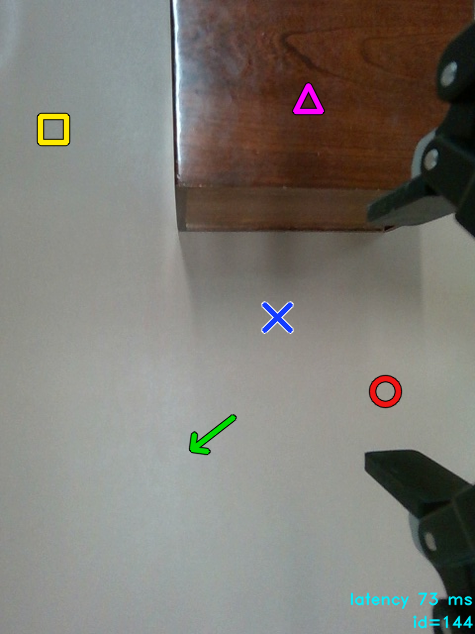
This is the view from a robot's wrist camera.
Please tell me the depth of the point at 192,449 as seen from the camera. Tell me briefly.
59.8 cm, roughly.

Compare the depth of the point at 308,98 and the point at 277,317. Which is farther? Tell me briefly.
The more distant is the point at 277,317.

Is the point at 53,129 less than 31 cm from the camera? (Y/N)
N

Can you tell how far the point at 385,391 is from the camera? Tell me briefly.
It's about 64.5 cm away.

